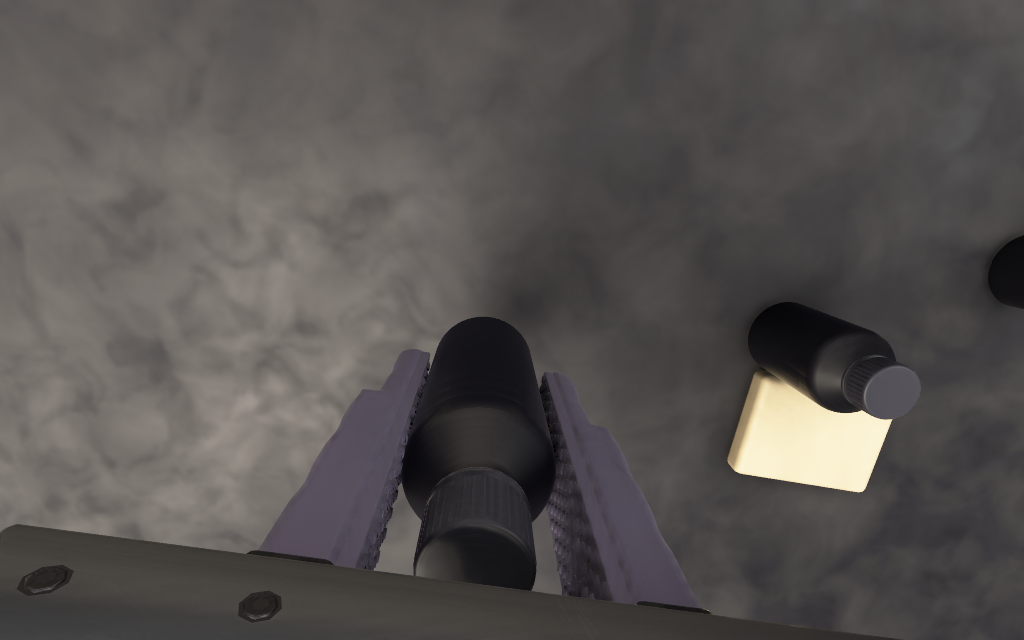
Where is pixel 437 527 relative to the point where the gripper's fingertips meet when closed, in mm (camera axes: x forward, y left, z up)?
(-96, 4, -16)

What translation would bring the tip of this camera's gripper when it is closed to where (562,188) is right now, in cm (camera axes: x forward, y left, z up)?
(6.6, -3.7, 9.4)

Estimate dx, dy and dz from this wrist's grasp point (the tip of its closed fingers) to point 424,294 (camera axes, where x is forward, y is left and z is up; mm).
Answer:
(76, 35, 41)

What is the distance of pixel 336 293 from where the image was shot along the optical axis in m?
0.280

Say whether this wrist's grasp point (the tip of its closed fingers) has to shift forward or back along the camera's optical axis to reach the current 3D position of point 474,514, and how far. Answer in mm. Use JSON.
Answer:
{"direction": "back", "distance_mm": 96}

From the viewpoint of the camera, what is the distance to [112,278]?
0.899 feet

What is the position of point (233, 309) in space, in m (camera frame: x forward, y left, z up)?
(0.280, 0.147, 0.006)

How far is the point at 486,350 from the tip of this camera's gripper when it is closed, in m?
0.024

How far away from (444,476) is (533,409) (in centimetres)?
3.4

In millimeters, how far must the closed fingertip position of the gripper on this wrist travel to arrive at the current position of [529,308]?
89

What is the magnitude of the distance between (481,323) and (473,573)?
126mm

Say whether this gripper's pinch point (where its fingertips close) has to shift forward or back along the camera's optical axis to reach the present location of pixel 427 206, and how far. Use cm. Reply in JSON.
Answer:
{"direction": "forward", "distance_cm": 6.5}

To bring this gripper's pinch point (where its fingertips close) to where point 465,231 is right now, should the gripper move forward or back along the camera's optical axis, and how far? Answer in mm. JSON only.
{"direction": "forward", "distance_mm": 69}

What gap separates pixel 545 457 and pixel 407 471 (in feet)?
0.123

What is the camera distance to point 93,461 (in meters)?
0.298

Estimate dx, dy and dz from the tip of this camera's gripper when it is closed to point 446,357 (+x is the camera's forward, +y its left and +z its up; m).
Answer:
(-0.013, 0.012, 0.014)

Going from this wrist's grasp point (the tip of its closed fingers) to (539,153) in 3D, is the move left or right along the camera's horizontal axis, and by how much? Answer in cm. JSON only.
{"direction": "right", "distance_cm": 2.5}

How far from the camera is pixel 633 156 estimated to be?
269 millimetres

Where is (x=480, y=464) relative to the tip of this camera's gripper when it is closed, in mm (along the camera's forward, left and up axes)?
(-72, -3, -9)

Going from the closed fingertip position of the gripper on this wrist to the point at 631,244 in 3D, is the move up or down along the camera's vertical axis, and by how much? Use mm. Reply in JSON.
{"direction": "up", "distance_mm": 67}
